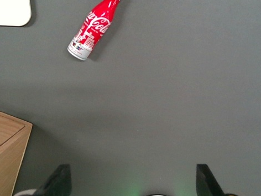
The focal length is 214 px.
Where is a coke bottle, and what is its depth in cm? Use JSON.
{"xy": [96, 22], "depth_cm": 47.4}
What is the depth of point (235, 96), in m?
0.587
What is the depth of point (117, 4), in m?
0.484
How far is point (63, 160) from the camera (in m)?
0.646
